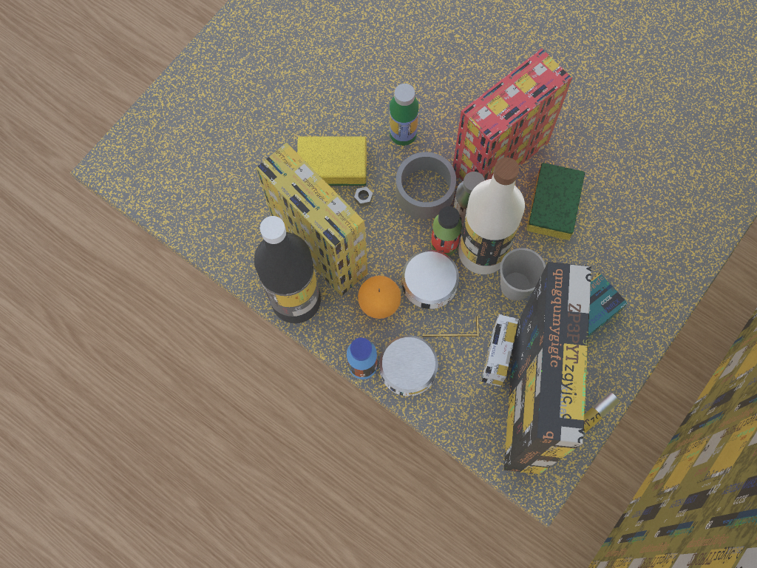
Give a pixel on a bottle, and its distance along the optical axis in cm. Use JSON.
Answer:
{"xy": [446, 231], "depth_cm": 134.4}

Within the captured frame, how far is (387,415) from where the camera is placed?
6.954 ft

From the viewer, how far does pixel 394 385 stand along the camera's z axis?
1.336 m

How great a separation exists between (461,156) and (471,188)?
0.304 ft

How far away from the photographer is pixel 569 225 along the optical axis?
4.621 ft

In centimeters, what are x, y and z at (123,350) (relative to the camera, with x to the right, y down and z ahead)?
(-59.5, 15.4, 217.2)

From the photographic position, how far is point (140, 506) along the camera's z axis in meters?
2.063

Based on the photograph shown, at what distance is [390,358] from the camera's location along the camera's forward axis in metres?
1.348

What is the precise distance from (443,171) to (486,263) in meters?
0.174

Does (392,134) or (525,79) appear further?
(392,134)

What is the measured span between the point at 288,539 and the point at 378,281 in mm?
902

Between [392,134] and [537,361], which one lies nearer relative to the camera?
[537,361]

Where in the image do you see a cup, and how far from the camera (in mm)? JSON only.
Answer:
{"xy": [520, 273], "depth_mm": 1417}

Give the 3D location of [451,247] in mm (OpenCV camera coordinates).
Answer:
(109, -55, 1397)

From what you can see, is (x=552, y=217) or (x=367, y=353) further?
(x=552, y=217)

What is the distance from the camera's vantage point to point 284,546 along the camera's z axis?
2.035 metres

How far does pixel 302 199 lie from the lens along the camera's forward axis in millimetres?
1226

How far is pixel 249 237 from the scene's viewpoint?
144.4 cm

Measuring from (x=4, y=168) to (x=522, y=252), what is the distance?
150.6cm
